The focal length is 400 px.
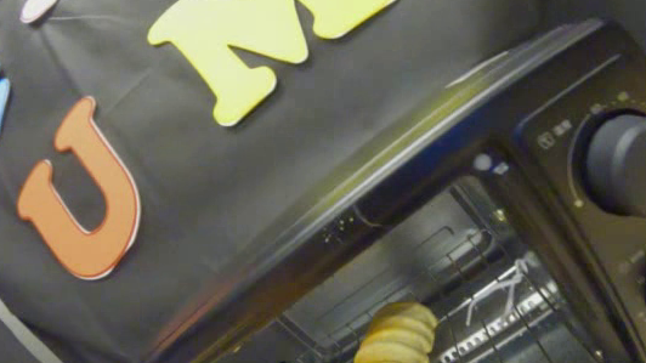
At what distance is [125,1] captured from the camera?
639mm

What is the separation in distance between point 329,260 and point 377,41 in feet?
1.612

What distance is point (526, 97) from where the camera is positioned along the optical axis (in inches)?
3.85

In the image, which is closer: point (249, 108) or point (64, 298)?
point (249, 108)

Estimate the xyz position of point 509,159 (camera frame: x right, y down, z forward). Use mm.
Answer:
(50, -8, 101)

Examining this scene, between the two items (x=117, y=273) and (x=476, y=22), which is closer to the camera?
(x=476, y=22)

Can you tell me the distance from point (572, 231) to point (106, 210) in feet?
2.278

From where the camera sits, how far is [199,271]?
589mm

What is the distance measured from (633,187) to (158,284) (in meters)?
0.663

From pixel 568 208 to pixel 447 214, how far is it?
0.721ft

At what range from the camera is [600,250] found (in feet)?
0.325

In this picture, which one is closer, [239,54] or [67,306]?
[239,54]

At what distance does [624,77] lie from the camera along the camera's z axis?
9.3 centimetres

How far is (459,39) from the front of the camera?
0.498 m

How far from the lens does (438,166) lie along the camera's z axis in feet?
0.339

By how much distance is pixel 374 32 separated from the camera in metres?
0.526

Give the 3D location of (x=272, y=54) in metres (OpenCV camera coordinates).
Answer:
(-0.081, -0.219, 0.565)
